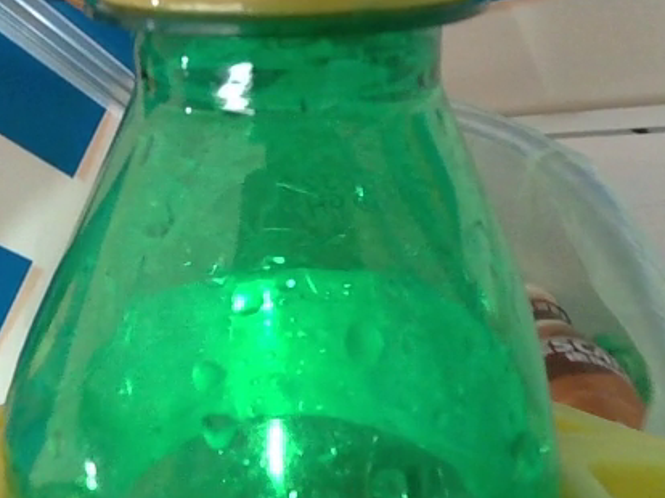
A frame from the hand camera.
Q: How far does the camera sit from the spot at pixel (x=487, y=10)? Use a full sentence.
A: Along the camera's viewing axis, the spot at pixel (x=487, y=10) is 49.2 cm out.
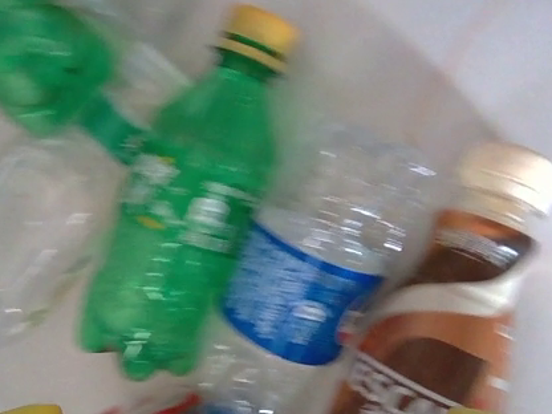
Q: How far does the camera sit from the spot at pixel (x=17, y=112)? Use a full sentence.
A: Along the camera's viewing axis, the spot at pixel (x=17, y=112) is 24.7 cm out.
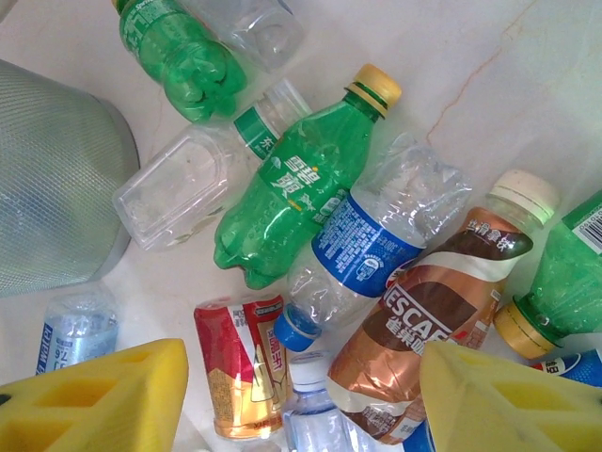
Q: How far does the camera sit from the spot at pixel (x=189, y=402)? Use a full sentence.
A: Along the camera's viewing axis, the spot at pixel (x=189, y=402) is 34.1 cm out.
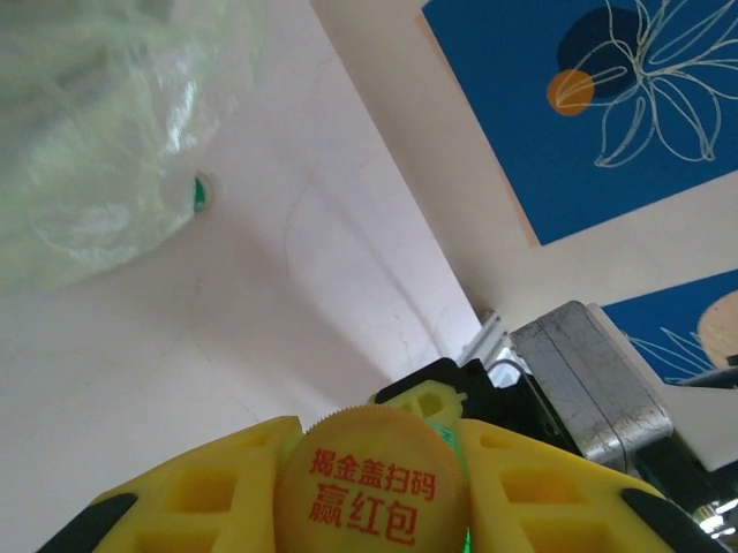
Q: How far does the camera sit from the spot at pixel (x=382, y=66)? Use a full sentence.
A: Along the camera's viewing axis, the spot at pixel (x=382, y=66) is 76.2 cm out.
